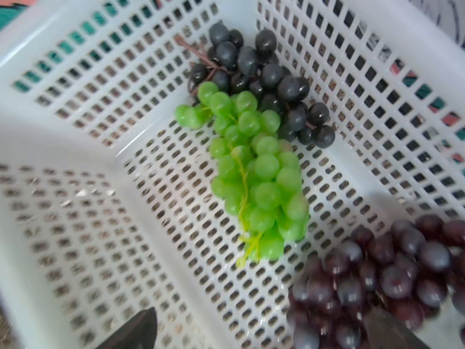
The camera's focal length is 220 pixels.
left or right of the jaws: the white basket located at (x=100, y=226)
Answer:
Relative to the end effector, the white basket located at (x=100, y=226) falls on the left.
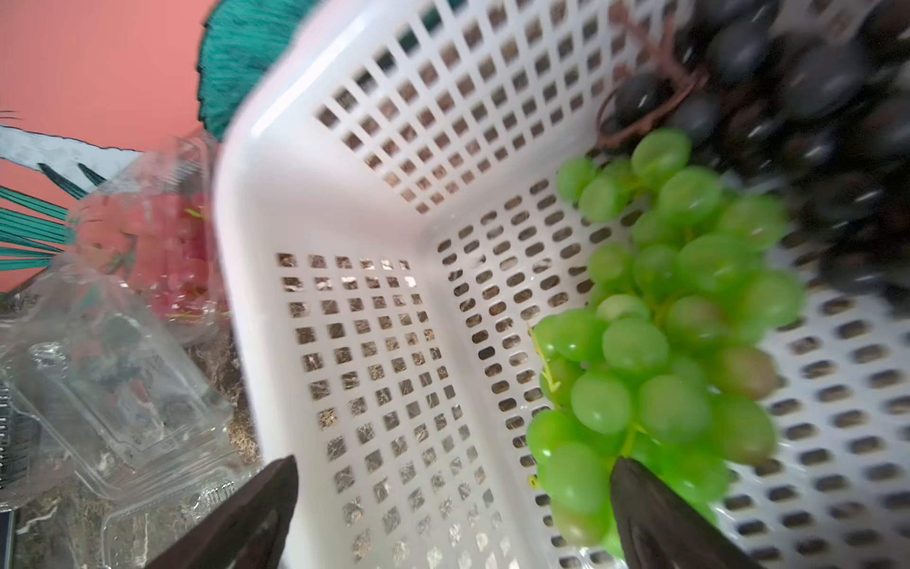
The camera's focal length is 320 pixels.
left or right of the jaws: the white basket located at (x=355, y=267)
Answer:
Relative to the end effector, the white basket located at (x=355, y=267) falls on the left.
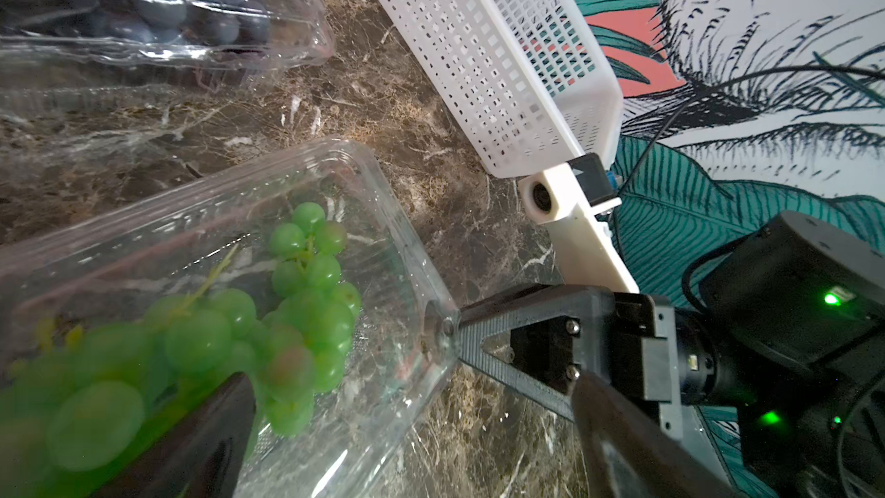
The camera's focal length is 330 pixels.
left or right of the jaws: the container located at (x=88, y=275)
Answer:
Relative to the end effector, the container located at (x=88, y=275) falls on the left.
